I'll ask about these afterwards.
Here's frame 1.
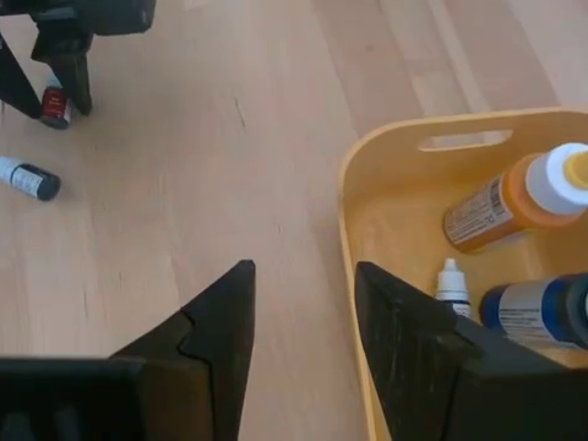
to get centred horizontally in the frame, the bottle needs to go left.
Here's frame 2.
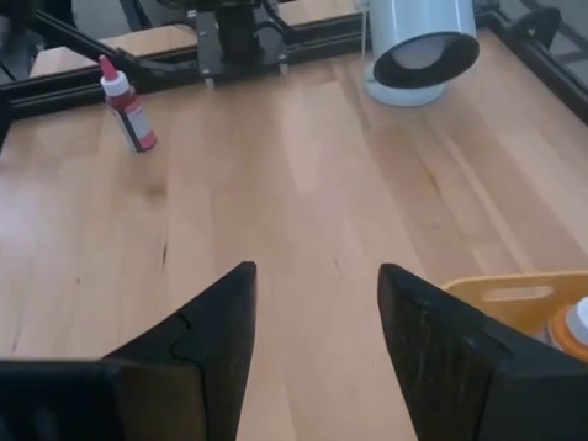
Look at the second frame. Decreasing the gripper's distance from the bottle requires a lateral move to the left.
